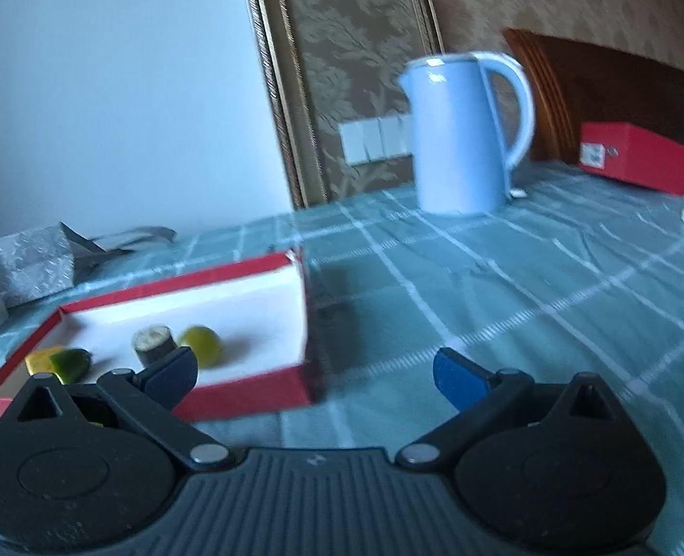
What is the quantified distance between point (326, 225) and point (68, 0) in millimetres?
881

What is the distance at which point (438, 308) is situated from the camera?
0.29 m

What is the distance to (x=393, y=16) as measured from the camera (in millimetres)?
642

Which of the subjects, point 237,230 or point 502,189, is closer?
point 502,189

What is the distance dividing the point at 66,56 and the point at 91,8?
0.443 feet

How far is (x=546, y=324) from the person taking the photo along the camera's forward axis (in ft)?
0.79

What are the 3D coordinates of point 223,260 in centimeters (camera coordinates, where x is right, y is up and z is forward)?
(-16.7, 2.4, 48.9)

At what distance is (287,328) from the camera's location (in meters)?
0.30

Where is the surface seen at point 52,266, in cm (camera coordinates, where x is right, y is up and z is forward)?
(-50.0, 1.5, 47.8)

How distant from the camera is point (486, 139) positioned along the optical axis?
0.46 metres

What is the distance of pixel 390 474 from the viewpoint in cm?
5.4

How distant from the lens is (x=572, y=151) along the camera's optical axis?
28.99 inches

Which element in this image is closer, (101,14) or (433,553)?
(433,553)

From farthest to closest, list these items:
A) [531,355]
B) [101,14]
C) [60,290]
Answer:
[101,14]
[60,290]
[531,355]

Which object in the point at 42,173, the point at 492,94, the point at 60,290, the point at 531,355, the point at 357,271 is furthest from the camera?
the point at 42,173

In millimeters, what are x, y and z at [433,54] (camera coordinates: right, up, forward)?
(217, 501, 685)

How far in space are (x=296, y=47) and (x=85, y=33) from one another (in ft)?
1.73

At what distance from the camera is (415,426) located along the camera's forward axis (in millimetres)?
188

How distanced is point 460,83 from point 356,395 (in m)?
0.43

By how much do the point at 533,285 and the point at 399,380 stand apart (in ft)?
0.53

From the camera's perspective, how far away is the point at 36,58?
1.710 feet

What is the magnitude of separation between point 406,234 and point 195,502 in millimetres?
443

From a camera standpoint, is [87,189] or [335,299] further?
[87,189]
